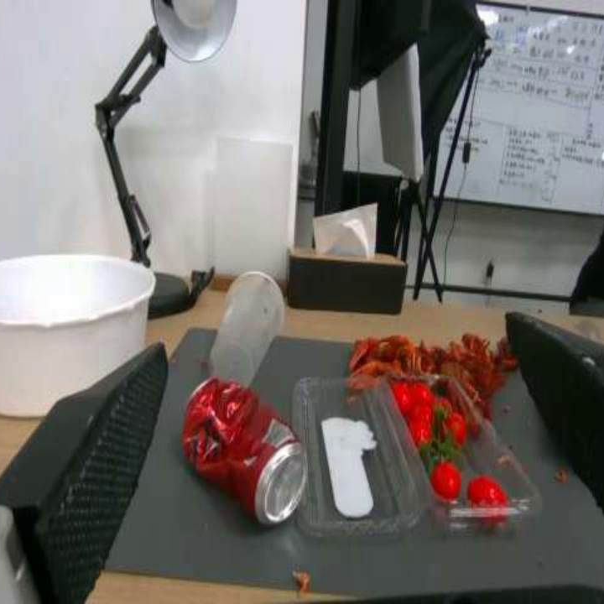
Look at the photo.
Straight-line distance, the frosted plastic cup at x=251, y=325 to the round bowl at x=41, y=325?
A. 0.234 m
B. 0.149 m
A
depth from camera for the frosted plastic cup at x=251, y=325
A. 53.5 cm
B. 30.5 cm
A
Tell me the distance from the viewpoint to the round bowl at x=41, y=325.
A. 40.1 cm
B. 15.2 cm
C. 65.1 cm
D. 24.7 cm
A
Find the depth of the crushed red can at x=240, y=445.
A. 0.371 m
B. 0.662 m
A
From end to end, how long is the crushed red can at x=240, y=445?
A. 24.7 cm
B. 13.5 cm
B
